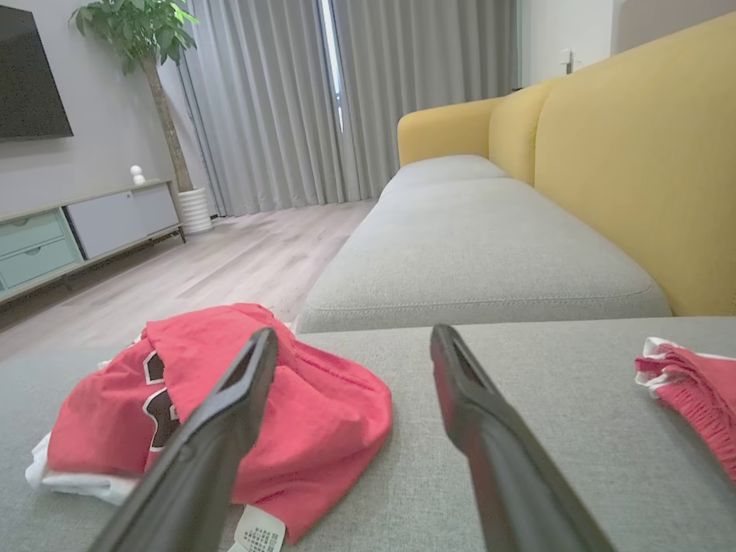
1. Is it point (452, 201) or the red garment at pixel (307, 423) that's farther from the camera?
Given point (452, 201) and the red garment at pixel (307, 423), the farther one from the lens is point (452, 201).
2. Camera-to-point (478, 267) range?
The distance from the camera to point (478, 267) comes out to 0.62 metres.
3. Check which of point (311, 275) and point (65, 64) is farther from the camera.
Between point (65, 64) and point (311, 275), the one that lies farther from the camera is point (65, 64).
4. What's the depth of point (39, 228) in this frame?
Seen from the camera, point (39, 228) lies at a depth of 1.87 metres.
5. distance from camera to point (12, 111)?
Seen from the camera, point (12, 111) lies at a depth of 2.00 metres.
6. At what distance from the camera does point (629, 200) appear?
Point (629, 200) sits 0.72 metres from the camera.
